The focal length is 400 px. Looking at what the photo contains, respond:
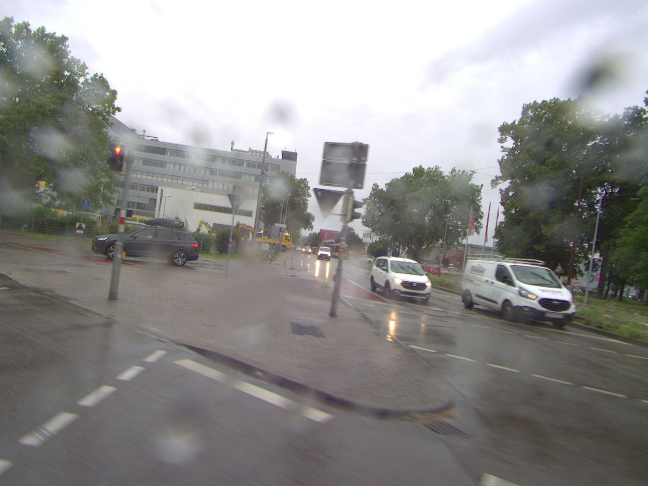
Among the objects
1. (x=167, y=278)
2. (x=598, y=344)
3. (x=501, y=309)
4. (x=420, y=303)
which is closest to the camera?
(x=598, y=344)

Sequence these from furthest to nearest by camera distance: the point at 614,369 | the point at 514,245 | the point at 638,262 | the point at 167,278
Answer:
the point at 514,245 → the point at 638,262 → the point at 167,278 → the point at 614,369

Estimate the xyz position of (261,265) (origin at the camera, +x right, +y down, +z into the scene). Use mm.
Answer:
(-4388, 1510, 27629)

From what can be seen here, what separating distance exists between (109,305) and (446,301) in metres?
14.5

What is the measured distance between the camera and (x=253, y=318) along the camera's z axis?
8236 millimetres

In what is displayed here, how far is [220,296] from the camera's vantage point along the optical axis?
34.8ft

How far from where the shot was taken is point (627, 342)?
40.2 feet

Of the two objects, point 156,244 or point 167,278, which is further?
point 156,244

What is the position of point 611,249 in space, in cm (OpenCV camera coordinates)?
(2928, 65, 4264)

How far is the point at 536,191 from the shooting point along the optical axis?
171ft

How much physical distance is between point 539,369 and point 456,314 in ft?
21.9

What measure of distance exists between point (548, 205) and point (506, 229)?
347 inches

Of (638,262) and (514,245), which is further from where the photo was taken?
(514,245)

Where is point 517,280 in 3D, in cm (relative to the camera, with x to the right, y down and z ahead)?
(645, 123, 1375)

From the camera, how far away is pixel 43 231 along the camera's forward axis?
29626 millimetres

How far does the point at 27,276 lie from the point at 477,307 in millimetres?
15513

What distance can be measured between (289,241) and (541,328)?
194ft

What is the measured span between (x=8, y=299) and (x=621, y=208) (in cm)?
5268

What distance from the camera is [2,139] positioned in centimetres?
2665

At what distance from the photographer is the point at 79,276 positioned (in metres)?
10.5

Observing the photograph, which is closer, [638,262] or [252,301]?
[252,301]

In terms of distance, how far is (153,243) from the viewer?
57.9 feet

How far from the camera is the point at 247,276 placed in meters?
18.5
